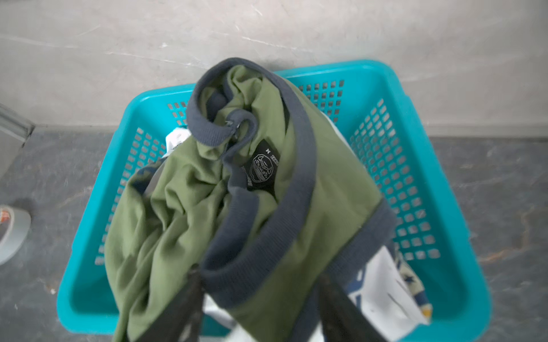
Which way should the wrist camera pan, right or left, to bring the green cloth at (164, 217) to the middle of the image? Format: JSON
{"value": "left"}
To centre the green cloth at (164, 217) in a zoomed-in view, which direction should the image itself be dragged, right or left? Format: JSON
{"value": "right"}
